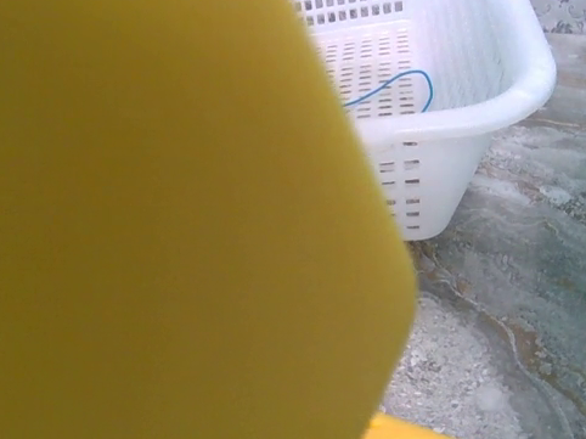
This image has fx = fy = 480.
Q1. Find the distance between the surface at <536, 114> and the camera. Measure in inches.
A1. 13.1 in.

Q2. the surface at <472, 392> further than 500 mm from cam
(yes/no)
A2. No.

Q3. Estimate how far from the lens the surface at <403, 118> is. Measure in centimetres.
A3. 17.7 cm.

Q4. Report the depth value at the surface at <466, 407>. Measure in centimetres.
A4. 20.1 cm.

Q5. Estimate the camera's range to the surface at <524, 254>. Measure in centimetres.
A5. 25.1 cm.

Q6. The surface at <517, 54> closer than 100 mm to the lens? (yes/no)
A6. No.

